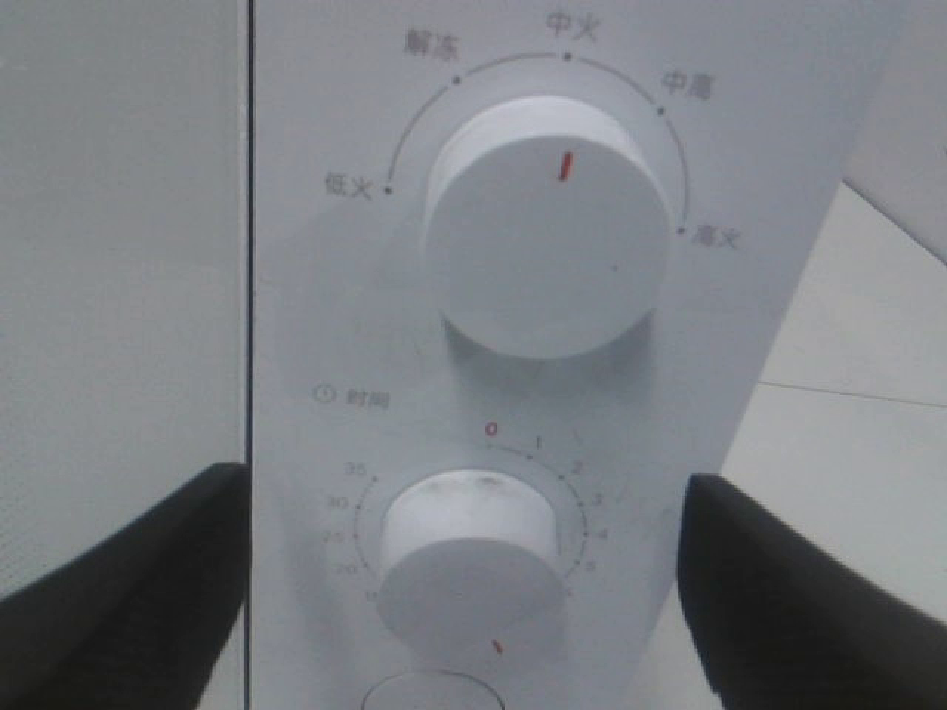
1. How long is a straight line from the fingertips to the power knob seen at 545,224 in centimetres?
5.0 centimeters
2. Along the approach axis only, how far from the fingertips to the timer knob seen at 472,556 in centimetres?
0.9 centimeters
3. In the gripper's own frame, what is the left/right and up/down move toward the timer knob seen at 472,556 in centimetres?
0.0 centimeters to the left, 1.4 centimeters down
